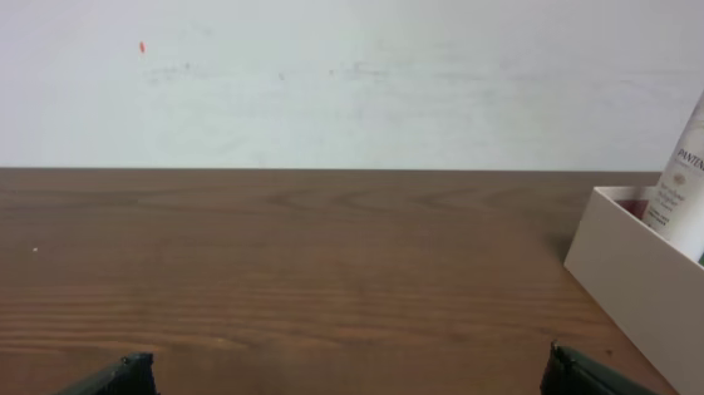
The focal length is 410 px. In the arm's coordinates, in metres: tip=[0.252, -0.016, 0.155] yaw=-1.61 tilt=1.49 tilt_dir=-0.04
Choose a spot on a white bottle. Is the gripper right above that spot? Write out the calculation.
White bottle: pixel (694, 196)
Going straight down, the gripper lands: below the image
Error right in the image ≈ 0.266 m
Error up in the image ≈ 0.208 m
Image right, in the arm's axes = (cos(yaw), sin(yaw)) = (cos(-1.61), sin(-1.61)) = (-0.039, -0.999)
Image up, in the arm's axes = (-sin(yaw), cos(yaw)) = (0.999, -0.039)
Move = error right × image right + error up × image up = 0.266 × (-0.039, -0.999) + 0.208 × (0.999, -0.039) = (0.197, -0.274) m
New position = tip + move = (0.252, -0.016) + (0.197, -0.274) = (0.449, -0.290) m
Distance to move = √(0.197² + (-0.274)²) = 0.337 m
Lined up (within 0.02 m)? 0.337 ≥ 0.02, so no
